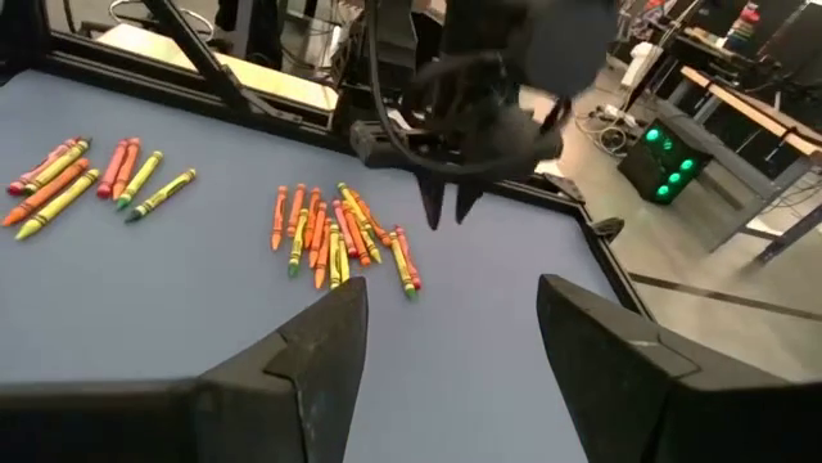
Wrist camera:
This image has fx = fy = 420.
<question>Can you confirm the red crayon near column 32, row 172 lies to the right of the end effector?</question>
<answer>no</answer>
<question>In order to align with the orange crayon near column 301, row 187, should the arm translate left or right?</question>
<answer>left</answer>
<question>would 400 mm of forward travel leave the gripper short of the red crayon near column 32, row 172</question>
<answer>no</answer>
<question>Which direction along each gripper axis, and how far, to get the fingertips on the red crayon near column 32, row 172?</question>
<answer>left: 325 mm, down: 23 mm, forward: 243 mm</answer>
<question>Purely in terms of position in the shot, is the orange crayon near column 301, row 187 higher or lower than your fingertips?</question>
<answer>higher</answer>
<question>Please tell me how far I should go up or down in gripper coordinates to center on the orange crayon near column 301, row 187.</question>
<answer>down: 64 mm</answer>
